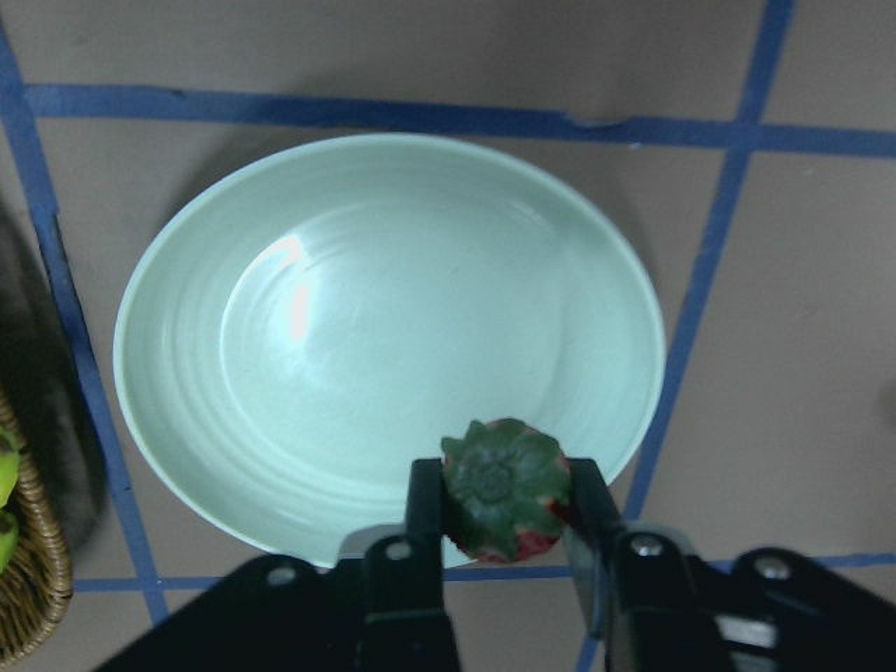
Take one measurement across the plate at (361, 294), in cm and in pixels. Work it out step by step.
Real size ≈ 18.6 cm
Edges: (123, 414), (636, 257)
Apparent size = √((636 - 123)² + (414 - 257)²) = 536 px
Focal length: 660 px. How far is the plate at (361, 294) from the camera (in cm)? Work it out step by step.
Depth = focal length × real size / apparent size = 660 × 18.6 / 536 = 22.9 cm
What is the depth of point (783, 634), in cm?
9.6
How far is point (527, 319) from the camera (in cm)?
25.4
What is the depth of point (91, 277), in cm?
23.4
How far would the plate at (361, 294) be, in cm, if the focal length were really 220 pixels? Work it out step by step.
Depth = focal length × real size / apparent size = 220 × 18.6 / 536 = 7.6 cm
